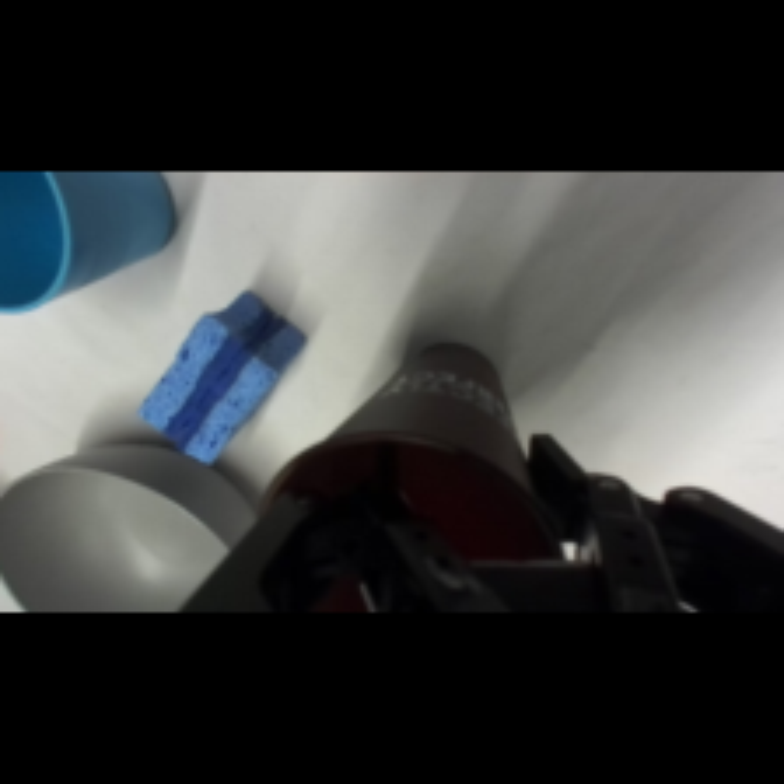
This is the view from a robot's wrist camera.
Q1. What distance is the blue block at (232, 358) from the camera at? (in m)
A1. Approx. 0.195 m

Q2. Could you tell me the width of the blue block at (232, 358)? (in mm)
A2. Approx. 44 mm

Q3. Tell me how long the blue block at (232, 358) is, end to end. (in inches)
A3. Approx. 3.2 in

